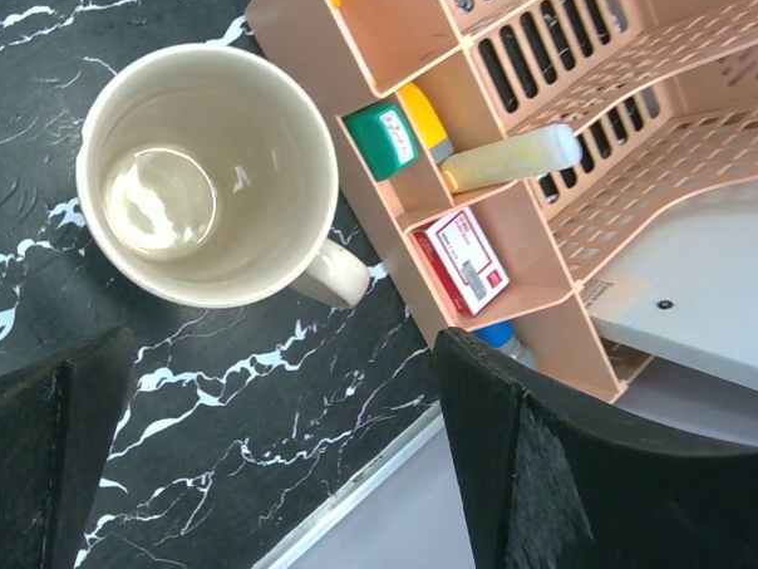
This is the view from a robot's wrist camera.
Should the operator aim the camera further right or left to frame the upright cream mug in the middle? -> Left.
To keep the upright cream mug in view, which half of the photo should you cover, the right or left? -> Right.
